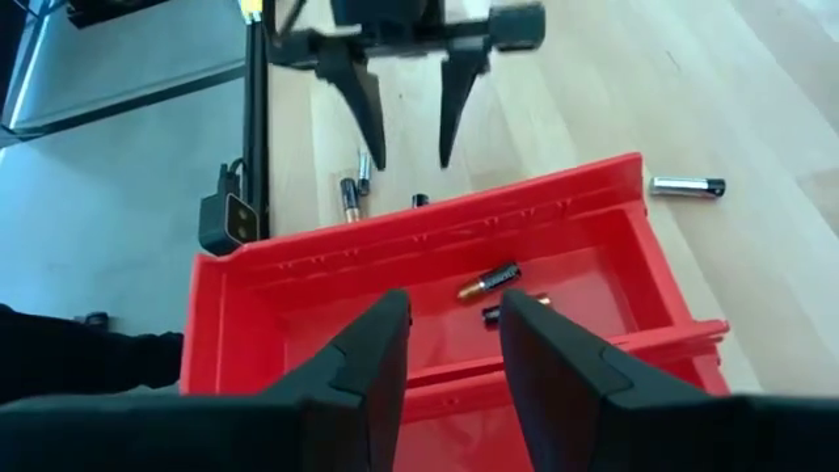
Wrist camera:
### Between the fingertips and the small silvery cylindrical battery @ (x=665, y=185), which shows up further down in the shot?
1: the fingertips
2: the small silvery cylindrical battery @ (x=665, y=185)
1

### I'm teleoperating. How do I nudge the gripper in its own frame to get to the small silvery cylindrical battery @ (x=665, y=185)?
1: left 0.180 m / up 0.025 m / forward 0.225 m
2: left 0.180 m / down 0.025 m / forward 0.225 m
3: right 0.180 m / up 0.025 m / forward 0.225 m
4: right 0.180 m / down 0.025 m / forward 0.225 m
4

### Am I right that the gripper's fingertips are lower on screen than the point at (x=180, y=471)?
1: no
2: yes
1

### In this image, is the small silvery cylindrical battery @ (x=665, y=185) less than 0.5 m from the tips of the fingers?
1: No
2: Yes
2

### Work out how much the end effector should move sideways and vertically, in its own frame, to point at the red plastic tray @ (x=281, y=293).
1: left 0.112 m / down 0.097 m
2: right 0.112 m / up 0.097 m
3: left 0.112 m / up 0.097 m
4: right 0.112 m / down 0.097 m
1

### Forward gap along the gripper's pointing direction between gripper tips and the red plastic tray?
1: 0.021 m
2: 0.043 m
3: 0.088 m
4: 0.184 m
4

